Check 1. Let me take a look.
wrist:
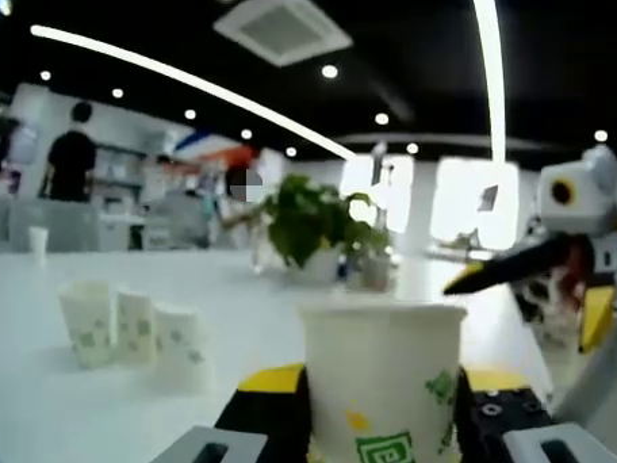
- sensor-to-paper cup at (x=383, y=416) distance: 0.08 m
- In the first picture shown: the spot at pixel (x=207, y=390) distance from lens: 0.25 m
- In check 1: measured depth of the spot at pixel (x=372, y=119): 4.75 m
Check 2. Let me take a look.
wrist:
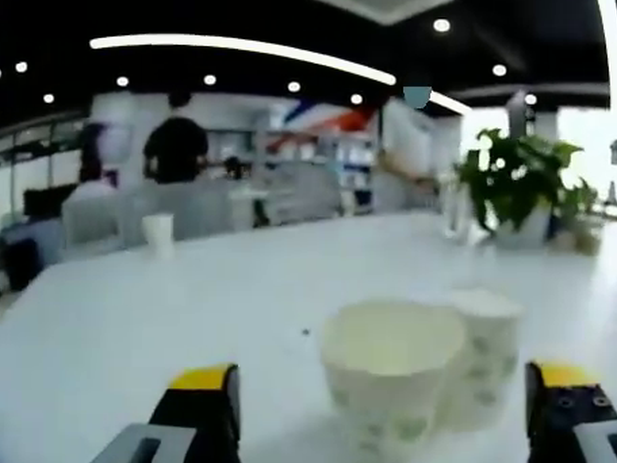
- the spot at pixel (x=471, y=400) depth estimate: 0.14 m
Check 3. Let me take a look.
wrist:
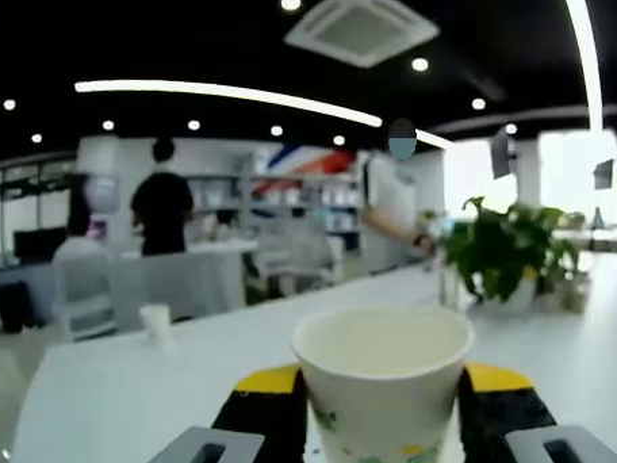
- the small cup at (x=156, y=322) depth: 0.56 m
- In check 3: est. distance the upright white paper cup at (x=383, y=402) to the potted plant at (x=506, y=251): 0.58 m
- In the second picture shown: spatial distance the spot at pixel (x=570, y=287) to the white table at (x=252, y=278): 0.53 m
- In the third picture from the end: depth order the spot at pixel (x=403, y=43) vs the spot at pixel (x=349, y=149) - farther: The spot at pixel (x=349, y=149)
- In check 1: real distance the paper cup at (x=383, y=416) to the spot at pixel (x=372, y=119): 5.20 m
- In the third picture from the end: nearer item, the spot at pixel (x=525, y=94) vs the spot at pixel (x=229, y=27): The spot at pixel (x=229, y=27)
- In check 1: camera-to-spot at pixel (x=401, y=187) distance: 5.68 m
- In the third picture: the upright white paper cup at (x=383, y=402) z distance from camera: 0.07 m
